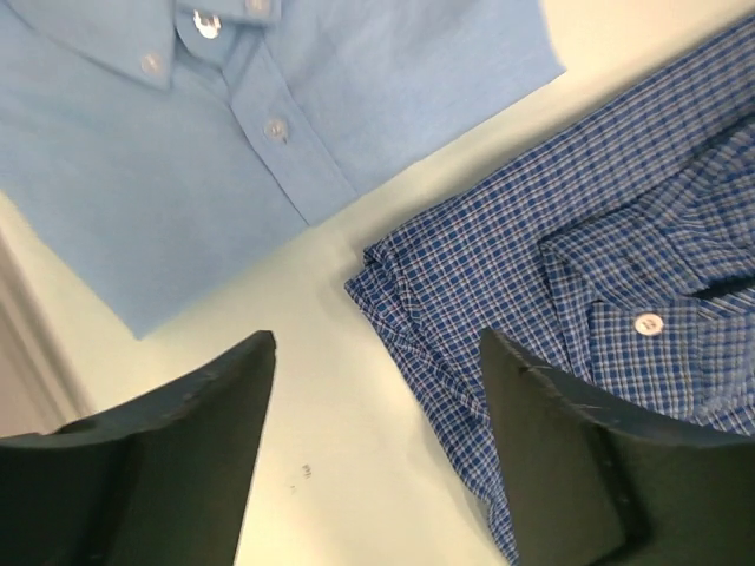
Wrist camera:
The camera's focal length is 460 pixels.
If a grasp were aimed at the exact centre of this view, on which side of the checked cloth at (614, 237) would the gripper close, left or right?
Left.
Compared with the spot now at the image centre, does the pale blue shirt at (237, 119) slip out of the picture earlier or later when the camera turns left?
Later.
